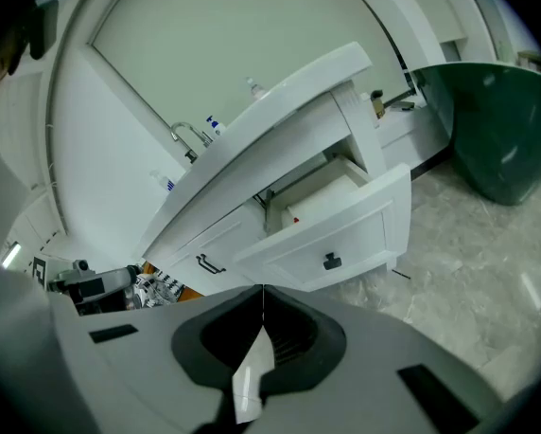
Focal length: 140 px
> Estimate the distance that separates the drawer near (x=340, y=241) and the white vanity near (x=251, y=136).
0.222 meters
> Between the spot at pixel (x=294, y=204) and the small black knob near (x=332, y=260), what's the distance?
0.237 meters
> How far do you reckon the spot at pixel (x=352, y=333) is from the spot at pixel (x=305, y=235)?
0.149 meters
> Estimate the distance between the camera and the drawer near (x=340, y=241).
0.207 meters
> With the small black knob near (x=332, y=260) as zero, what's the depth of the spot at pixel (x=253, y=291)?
-0.129 meters
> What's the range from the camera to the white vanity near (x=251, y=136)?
0.221 meters
